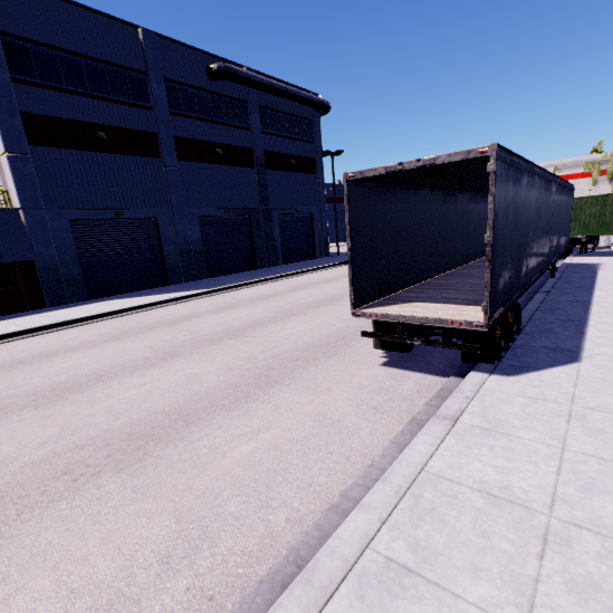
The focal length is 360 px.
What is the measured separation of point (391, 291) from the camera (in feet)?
29.3

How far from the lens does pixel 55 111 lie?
19.1 metres

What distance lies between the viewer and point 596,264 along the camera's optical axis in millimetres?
17677

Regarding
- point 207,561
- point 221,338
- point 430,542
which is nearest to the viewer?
point 430,542

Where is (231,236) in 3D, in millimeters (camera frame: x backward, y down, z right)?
(-28412, -5433, -5789)

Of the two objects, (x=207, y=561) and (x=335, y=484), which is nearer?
(x=207, y=561)

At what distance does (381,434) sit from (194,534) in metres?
2.82

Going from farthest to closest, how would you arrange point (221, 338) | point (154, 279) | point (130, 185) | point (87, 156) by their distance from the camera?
point (154, 279) > point (130, 185) > point (87, 156) > point (221, 338)

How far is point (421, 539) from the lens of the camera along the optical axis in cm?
310

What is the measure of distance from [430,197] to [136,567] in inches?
410

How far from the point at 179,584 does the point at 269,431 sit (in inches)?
101

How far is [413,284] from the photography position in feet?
32.6

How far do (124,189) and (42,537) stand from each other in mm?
21683

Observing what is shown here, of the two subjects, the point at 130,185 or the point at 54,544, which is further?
the point at 130,185

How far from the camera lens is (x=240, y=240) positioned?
2911 centimetres

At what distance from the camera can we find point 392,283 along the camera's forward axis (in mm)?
8940

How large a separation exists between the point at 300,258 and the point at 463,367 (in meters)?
28.5

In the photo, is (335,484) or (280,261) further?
(280,261)

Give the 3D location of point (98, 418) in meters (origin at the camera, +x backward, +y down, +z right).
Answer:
(-6.64, 2.09, -3.86)

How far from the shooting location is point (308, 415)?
19.7 ft

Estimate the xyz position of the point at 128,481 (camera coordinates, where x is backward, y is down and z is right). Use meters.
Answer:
(-4.72, 2.36, -2.37)

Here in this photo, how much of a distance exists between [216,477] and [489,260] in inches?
204

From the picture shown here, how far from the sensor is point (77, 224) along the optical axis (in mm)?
20340
